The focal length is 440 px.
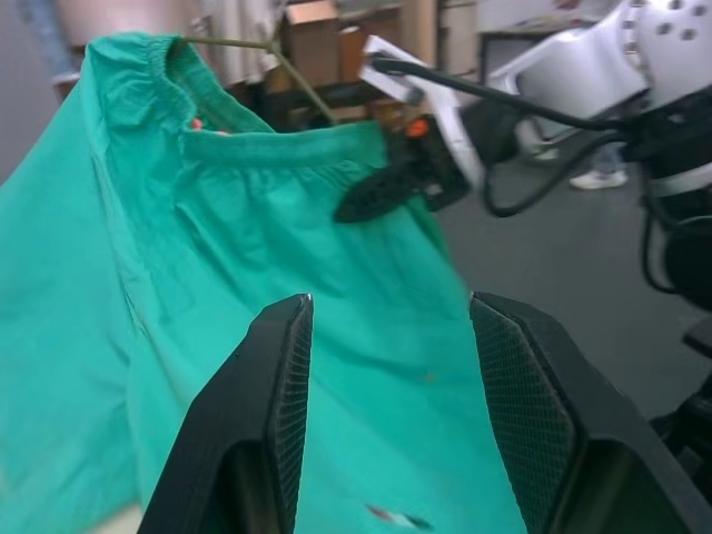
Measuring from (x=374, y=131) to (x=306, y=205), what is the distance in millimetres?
71

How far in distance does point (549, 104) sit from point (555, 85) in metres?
0.01

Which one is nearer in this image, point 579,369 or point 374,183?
point 579,369

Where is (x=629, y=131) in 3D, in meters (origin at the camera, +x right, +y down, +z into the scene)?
(0.167, -0.084, 0.266)

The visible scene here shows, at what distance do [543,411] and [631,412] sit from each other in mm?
12

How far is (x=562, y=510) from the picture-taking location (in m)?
0.07

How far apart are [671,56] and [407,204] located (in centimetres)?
16.8

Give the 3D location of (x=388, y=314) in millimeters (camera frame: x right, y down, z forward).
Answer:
(24, 34, 331)

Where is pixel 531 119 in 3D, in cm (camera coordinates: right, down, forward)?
(10.5, -9.0, 26.3)

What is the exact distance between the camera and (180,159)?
0.32m

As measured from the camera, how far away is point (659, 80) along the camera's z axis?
240mm

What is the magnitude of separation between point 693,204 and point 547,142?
0.315 ft

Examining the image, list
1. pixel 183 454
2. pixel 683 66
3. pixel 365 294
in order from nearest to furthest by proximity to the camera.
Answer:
pixel 183 454, pixel 683 66, pixel 365 294

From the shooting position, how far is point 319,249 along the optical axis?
325mm

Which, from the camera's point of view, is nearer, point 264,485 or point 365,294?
point 264,485

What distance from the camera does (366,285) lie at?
1.089ft

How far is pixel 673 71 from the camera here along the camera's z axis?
0.23 meters

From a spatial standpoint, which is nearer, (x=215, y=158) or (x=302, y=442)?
(x=302, y=442)

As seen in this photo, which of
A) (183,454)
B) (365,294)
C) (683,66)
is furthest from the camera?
(365,294)

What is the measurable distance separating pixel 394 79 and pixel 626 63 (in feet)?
0.43

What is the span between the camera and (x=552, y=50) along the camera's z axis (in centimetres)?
25.3

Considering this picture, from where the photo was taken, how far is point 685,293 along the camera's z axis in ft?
1.02

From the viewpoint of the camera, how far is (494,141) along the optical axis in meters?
0.27
